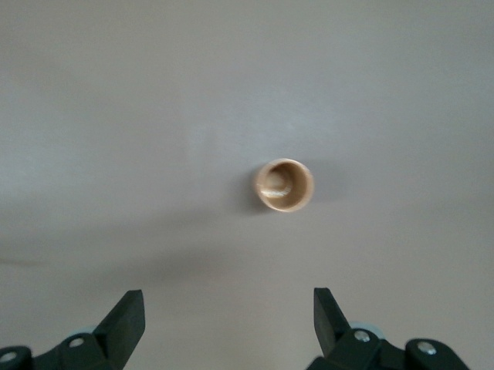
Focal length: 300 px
gripper approach distance the cylinder at column 284, row 185	15.8 inches
the cylinder at column 284, row 185 alignment move from the gripper's centerline	right by 3.2 inches / up by 0.6 inches
